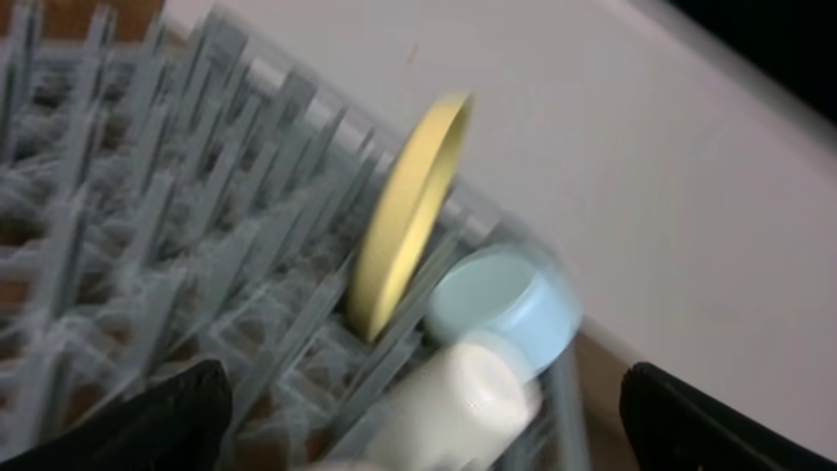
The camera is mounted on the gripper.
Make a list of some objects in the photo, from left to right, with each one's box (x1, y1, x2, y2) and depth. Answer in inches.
- gray dish rack: [0, 3, 590, 470], 9.6 in
- yellow plate: [348, 96, 471, 341], 9.4 in
- white cup: [365, 335, 541, 471], 8.5 in
- light blue cup: [425, 245, 582, 373], 12.3 in

